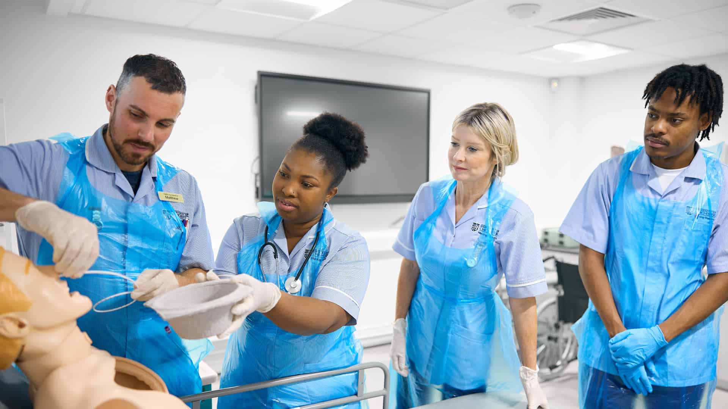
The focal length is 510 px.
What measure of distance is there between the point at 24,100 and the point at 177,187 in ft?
7.66

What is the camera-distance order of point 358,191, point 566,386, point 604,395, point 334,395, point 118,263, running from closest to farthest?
point 118,263
point 334,395
point 604,395
point 566,386
point 358,191

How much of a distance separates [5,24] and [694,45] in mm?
4784

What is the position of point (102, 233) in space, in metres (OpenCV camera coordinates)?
(-0.61, 0.07, 1.19)

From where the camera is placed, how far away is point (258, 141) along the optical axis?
3.80 meters

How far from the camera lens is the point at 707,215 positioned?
1.61 meters

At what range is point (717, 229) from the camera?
1621 millimetres

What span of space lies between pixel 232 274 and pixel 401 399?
894 millimetres

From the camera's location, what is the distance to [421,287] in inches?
72.1

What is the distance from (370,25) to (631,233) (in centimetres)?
232

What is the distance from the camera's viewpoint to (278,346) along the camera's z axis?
1358mm

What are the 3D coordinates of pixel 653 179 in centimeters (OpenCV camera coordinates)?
(95, -8, 167)

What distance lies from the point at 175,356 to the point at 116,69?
2575 mm

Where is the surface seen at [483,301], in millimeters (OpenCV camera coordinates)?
(399, 326, 1714)

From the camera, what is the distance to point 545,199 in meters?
5.62

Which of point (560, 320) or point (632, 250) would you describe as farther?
point (560, 320)

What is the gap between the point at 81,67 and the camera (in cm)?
318

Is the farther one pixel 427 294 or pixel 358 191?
pixel 358 191

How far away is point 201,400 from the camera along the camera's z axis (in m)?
1.23

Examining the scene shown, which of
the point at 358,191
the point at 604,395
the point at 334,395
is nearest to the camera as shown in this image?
the point at 334,395

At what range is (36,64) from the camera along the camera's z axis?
10.00 ft

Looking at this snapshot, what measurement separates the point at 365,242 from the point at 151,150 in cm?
60

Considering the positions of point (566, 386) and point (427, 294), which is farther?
point (566, 386)
